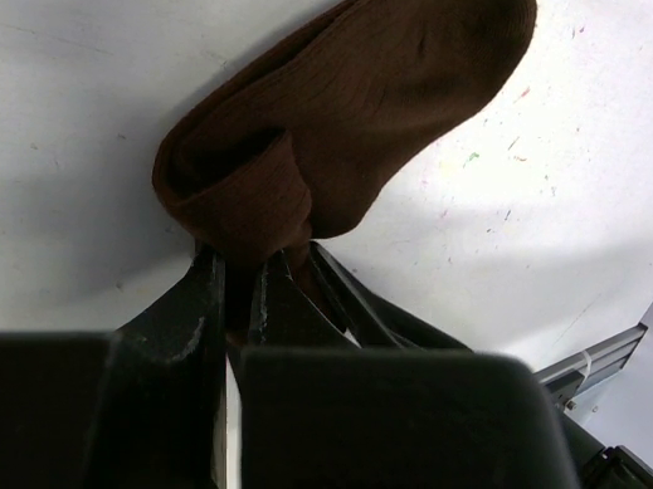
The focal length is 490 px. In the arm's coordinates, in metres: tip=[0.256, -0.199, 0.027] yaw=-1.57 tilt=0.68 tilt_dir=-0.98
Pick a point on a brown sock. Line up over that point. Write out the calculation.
Brown sock: at (384, 93)
Going straight down, the gripper lands at: (215, 216)
Gap right in the picture ≈ 0.054 m
Gap up in the picture ≈ 0.038 m
Picture right, in the arm's axes = (cos(yaw), sin(yaw)) = (cos(-1.57), sin(-1.57)) = (0.001, -1.000)
Picture up, in the arm's axes = (-sin(yaw), cos(yaw)) = (1.000, 0.001)
Move = gap right × picture right + gap up × picture up = 0.054 × (0.001, -1.000) + 0.038 × (1.000, 0.001) = (0.038, -0.054) m
New position = tip + move = (0.256, -0.199) + (0.038, -0.054) = (0.294, -0.253) m
Distance to move = √(0.038² + (-0.054)²) = 0.066 m
Lined up already (within 0.02 m)? 0.066 ≥ 0.02, so no
